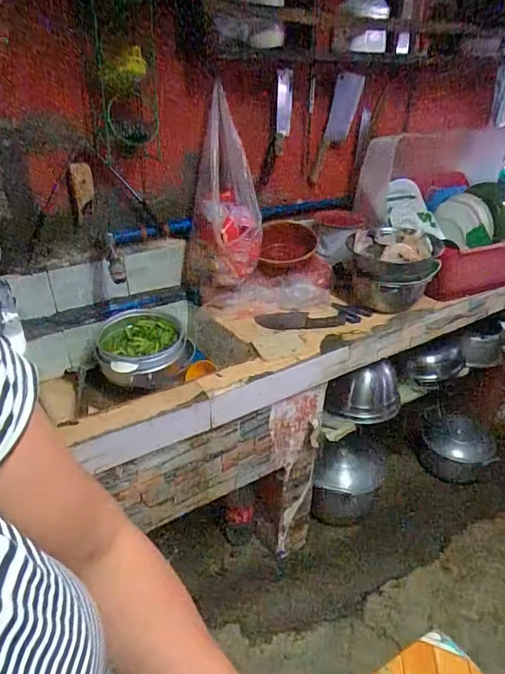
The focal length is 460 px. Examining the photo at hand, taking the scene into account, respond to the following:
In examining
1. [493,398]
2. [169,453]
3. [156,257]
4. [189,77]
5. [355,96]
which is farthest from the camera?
[493,398]

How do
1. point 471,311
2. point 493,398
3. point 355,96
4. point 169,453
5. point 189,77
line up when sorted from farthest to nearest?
point 493,398 > point 355,96 > point 471,311 > point 189,77 > point 169,453

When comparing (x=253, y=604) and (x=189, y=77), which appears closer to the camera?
(x=189, y=77)

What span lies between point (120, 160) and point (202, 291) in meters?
0.403

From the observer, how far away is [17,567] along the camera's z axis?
0.737ft

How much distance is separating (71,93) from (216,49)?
42.1cm

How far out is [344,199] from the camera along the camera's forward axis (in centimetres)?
154.3

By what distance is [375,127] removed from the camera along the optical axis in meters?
1.674

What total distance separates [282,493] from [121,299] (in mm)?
768

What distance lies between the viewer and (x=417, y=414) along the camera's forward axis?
1.902 m

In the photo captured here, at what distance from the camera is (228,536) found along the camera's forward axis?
4.879 feet

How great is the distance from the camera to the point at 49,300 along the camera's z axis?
1.221 m

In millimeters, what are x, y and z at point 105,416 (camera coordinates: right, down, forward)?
(-300, 163, 929)

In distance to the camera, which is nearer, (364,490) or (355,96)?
(364,490)

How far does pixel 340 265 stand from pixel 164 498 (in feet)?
2.789

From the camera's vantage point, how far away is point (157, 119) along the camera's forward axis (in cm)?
111.4

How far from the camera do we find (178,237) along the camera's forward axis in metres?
1.291

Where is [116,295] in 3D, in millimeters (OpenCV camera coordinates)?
(-379, -116, 1267)

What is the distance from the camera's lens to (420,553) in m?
1.575

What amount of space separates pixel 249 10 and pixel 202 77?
21.3 centimetres

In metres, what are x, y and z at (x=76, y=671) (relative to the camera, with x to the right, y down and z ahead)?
(-0.091, 0.173, 0.235)

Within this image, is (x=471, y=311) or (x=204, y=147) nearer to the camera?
(x=204, y=147)

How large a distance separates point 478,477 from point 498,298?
2.366ft
